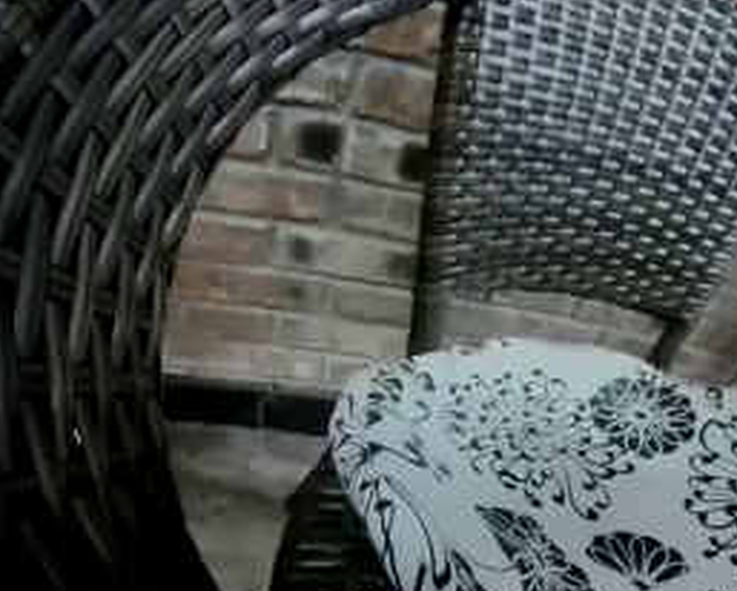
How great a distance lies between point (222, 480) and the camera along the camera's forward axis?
62.5 cm

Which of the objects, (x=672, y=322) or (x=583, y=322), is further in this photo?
(x=583, y=322)

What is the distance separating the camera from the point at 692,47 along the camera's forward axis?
0.778 ft

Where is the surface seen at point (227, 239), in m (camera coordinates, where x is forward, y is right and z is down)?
(0.496, -0.152, -0.062)

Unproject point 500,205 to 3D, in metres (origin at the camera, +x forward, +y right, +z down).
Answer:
(0.265, 0.078, -0.058)

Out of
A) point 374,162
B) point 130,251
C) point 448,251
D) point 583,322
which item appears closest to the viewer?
point 130,251

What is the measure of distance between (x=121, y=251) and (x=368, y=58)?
332 mm

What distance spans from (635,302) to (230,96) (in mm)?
310

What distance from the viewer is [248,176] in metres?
0.45

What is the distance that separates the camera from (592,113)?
9.95 inches

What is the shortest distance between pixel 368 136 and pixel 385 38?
0.09 metres

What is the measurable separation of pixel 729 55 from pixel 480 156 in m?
0.21

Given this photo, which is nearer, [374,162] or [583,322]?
[374,162]

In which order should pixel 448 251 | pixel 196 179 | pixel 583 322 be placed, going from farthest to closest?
pixel 583 322 > pixel 448 251 > pixel 196 179

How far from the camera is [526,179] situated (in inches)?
10.33

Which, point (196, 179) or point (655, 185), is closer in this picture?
point (196, 179)

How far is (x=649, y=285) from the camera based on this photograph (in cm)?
30.3

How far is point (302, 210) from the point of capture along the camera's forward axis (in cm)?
47.1

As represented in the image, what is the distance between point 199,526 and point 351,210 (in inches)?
18.81

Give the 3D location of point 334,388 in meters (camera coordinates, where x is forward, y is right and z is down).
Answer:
(0.629, -0.052, 0.132)

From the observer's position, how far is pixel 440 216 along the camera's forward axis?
25.7cm

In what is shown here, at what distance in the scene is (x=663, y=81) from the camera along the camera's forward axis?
0.810 feet

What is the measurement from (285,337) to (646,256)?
0.43 meters
